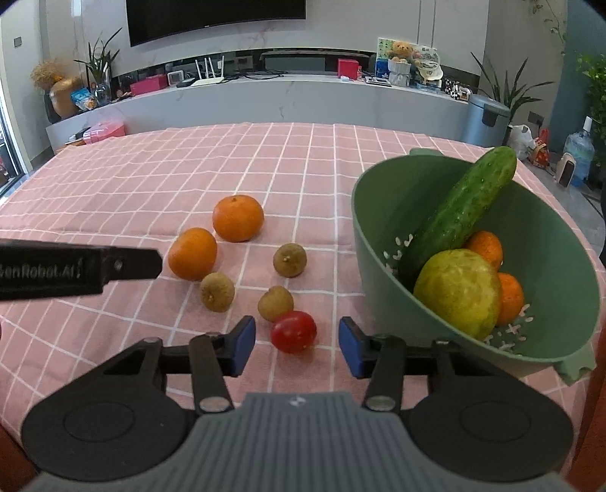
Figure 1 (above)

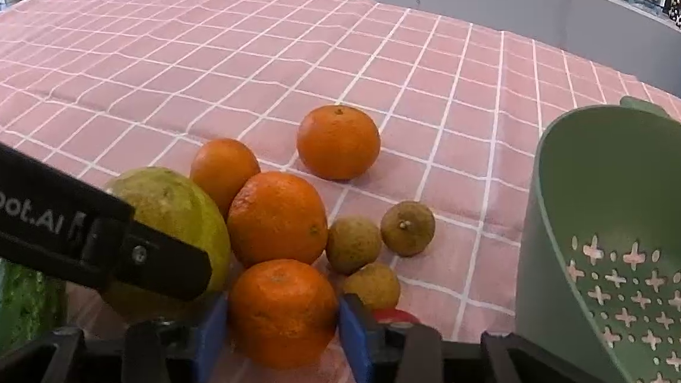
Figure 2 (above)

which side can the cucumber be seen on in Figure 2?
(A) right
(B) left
B
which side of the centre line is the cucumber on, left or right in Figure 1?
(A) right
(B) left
A
